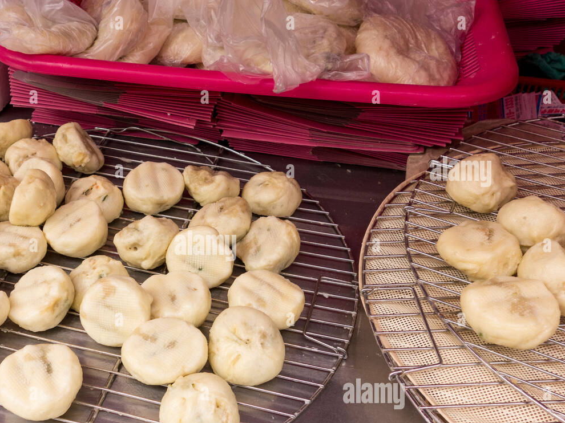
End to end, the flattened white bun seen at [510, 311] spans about 85 millimeters.
